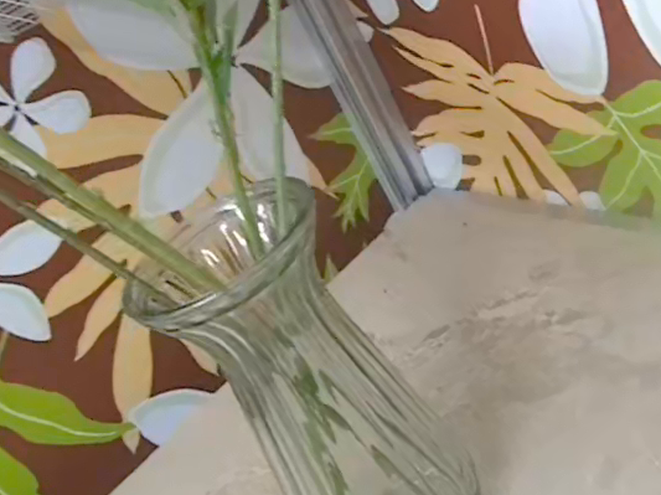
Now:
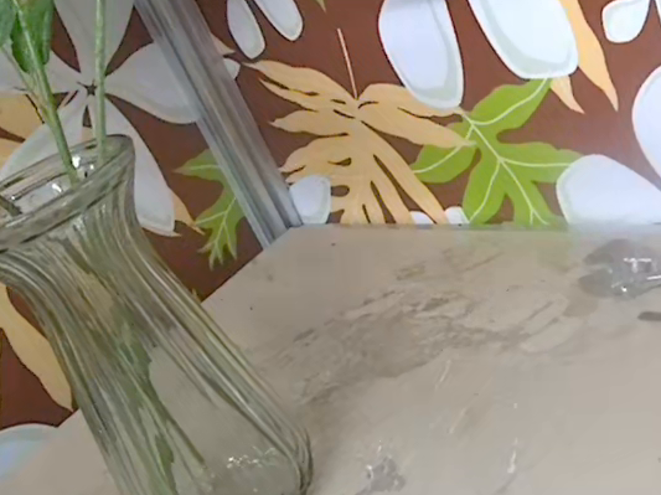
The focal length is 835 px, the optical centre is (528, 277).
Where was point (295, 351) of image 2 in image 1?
[428, 353]
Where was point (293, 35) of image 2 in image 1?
[428, 6]
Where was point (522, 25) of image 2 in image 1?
out of view
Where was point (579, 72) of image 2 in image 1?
out of view
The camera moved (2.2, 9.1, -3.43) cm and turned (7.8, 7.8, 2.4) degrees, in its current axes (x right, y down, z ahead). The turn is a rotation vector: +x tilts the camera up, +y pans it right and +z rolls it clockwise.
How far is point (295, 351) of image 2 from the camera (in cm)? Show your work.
Same point in image 1: (428, 353)
Lens distortion: small
With the camera's turn undone = (428, 353) rotated by (-7.8, -7.8, -2.4) degrees = (312, 480)
Shift in y = 480 - 351 = 129 px
Pixels from centre = 480 - 277 = 203 px
Depth = (focal length * move down - pixels from centre * move ahead) / shift = (835 * 9.1 - 203 * (-3.43)) / 129 = (7598.5 - (-696.29)) / 129 = 8294.79 / 129 = 64.3 cm
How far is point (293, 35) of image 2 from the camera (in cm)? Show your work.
Same point in image 1: (428, 6)
Lens distortion: small, but non-square pixels can throw off triangulation
Depth by eye ~ 75.5 cm
